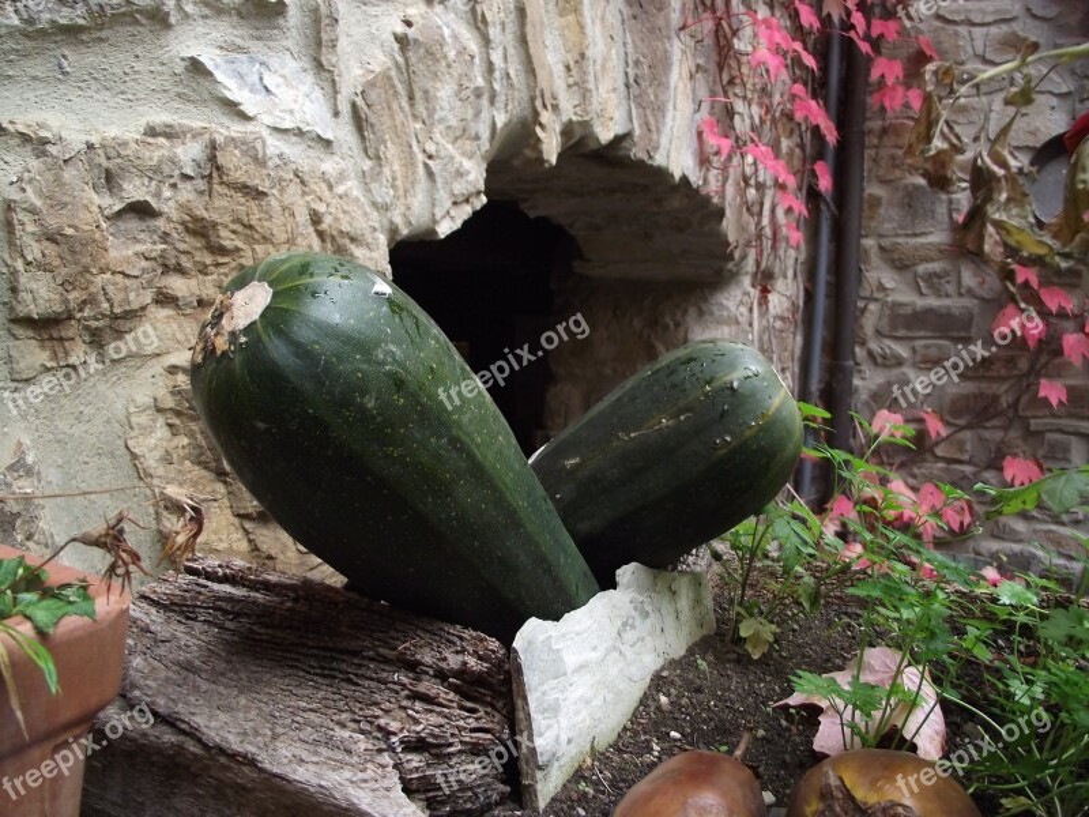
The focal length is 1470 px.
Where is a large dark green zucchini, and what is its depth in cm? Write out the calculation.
Location: (380, 447)
Edges: (225, 289), (549, 618)
Span in the image = √((549 − 225)² + (618 − 289)²) = 462 px
Real span ≈ 39.3 cm
Depth = focal length × real span ÷ span in the image = 1470 × 39.3 ÷ 462 = 125.0 cm
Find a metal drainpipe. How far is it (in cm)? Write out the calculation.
Location: (822, 262)
Edges: (806, 499), (839, 29)
Span in the image = √((839 − 806)² + (499 − 29)²) = 471 px
Real span ≈ 85.5 cm
Depth = focal length × real span ÷ span in the image = 1470 × 85.5 ÷ 471 = 266.8 cm
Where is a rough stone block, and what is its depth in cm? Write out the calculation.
Location: (929, 319)
Edges: (882, 320), (975, 319)
Span in the image = √((975 − 882)² + (320 − 319)²) = 93 px
Real span ≈ 17.0 cm
Depth = focal length × real span ÷ span in the image = 1470 × 17.0 ÷ 93 = 268.7 cm
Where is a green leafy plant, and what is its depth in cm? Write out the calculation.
Location: (780, 563)
Edges: (750, 655), (826, 415)
Span in the image = √((826 − 750)² + (655 − 415)²) = 252 px
Real span ≈ 26.8 cm
Depth = focal length × real span ÷ span in the image = 1470 × 26.8 ÷ 252 = 156.3 cm
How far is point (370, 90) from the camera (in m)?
1.445
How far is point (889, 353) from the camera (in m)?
2.720
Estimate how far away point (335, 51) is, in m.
1.411
